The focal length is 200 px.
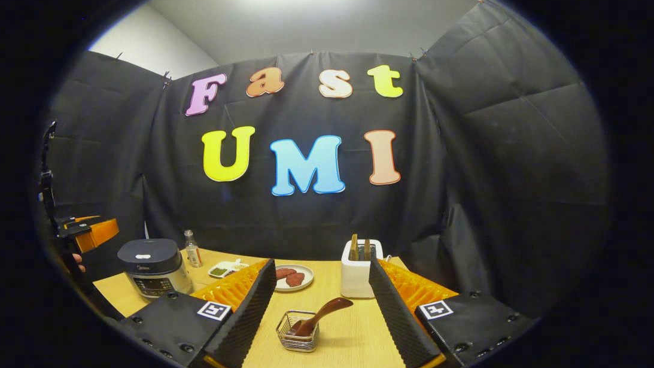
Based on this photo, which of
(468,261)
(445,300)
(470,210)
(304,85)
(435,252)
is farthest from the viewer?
(304,85)

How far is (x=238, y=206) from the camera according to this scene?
93.6 cm

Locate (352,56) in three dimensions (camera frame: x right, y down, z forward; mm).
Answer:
(179, -980, 1026)

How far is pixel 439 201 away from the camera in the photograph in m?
0.911

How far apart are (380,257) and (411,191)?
1.885 ft

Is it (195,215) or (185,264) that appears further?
(195,215)

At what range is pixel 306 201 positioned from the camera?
0.952m

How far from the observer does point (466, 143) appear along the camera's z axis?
2.326 ft

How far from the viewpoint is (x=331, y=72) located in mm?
1002

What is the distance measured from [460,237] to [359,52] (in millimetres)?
1424

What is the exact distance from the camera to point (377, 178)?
3.160 feet

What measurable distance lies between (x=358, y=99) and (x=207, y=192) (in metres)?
1.044

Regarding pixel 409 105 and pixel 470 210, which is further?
pixel 409 105

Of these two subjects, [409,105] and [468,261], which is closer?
[468,261]

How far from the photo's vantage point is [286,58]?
39.66 inches

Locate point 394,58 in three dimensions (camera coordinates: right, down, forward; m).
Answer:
(0.492, -1.022, 1.038)

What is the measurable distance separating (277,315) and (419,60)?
169.1cm

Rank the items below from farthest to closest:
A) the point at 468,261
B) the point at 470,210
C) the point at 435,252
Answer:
the point at 435,252
the point at 470,210
the point at 468,261

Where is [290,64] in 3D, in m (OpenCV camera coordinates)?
(-0.230, -0.879, 1.002)

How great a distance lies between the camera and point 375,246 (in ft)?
1.931

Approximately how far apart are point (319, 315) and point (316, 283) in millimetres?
370

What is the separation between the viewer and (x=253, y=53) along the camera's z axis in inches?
87.27

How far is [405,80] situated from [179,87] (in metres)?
1.642
